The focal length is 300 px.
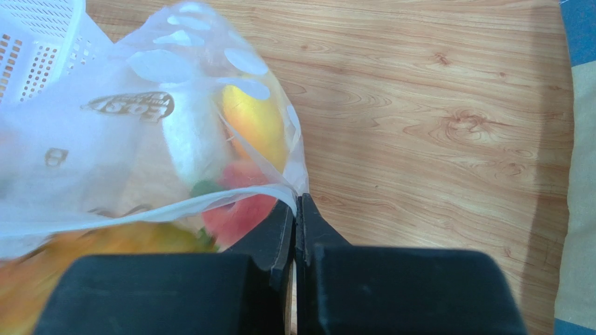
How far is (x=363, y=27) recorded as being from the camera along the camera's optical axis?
13.13 inches

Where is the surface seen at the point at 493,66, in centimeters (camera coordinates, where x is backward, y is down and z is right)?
(-29.3, -9.9, 19.7)

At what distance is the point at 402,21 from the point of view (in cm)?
32.3

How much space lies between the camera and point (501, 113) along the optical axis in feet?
0.936

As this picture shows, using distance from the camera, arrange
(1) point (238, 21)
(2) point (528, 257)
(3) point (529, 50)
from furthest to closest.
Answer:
1. (1) point (238, 21)
2. (3) point (529, 50)
3. (2) point (528, 257)

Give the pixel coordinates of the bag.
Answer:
(139, 126)

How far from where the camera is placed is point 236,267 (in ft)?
0.117

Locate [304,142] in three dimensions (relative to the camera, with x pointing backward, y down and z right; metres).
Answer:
(-0.335, -0.027, 0.012)

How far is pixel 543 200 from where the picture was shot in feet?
0.877

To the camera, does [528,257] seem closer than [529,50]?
Yes

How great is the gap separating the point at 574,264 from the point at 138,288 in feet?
0.962

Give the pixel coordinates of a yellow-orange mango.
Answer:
(255, 122)

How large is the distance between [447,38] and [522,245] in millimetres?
213

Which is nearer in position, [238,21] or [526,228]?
[526,228]

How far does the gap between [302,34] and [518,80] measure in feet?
0.746

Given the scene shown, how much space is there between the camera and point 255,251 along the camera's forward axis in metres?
0.080

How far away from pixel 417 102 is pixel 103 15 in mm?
463

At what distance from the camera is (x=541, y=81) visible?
280mm

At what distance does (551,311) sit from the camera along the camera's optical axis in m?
0.255
